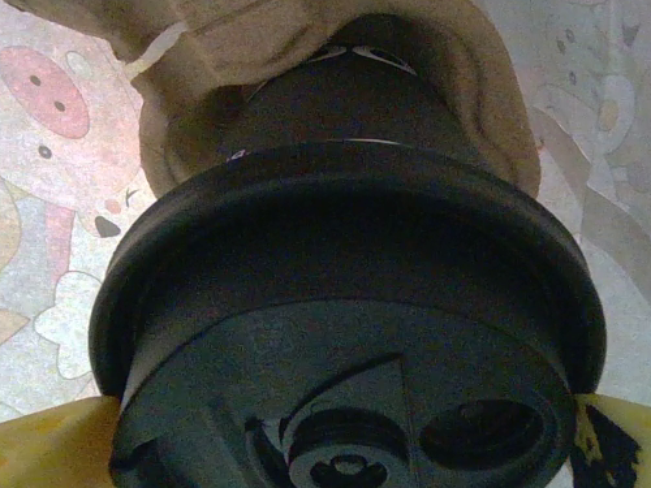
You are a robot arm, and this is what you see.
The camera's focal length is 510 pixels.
1. Quick sanity check: is the beige pulp carrier @ (253,7) closer than 5 centimeters to the end effector tips?
no
2. where's the takeout coffee @ (343,346) from the tool tip, lateral vertical and depth
Give it in centimeters. Tell me briefly.
Approximately 0.1 centimeters left, 2.8 centimeters up and 1.4 centimeters back.
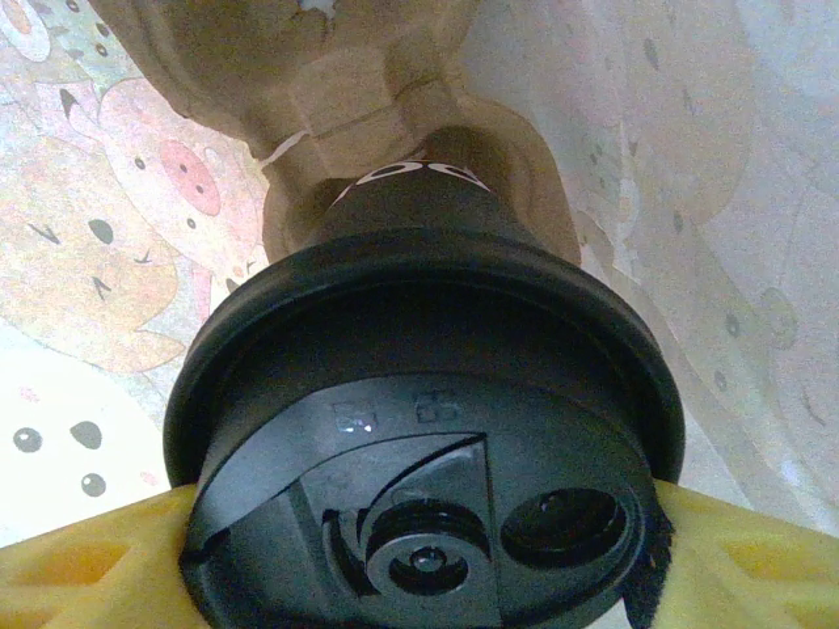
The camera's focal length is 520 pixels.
3. Quick sanity check: is the small white-and-black paper takeout coffee @ (420,380) closer than 3 centimeters to the end effector tips?
no
